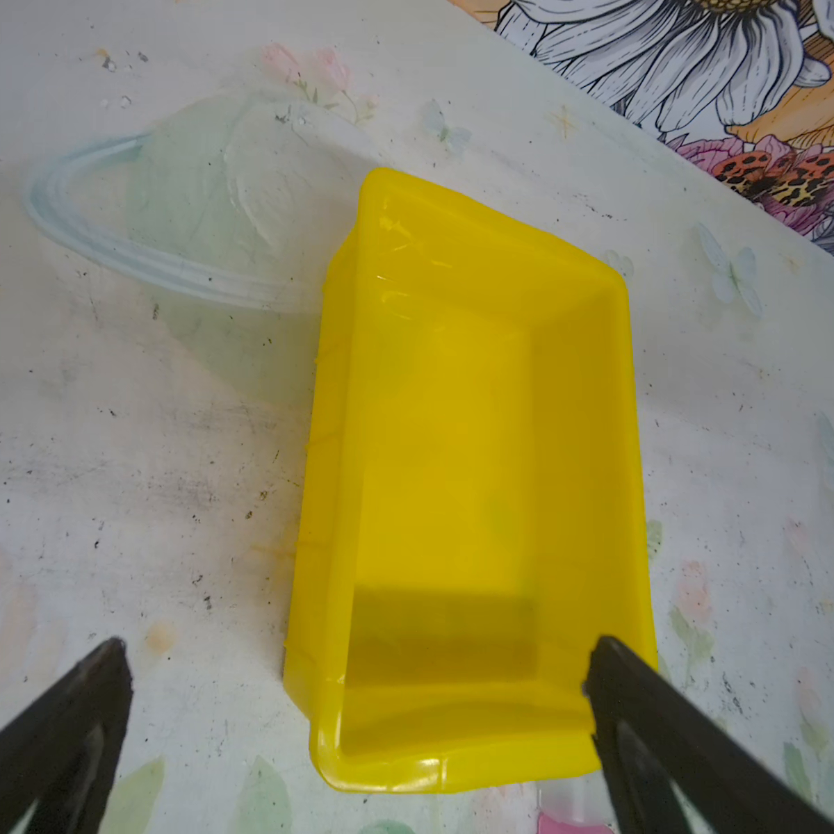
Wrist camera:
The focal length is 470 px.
[request] Quick one: fingertip distance to the yellow bin at [473, 545]? (in millimeters)
[reply] 205
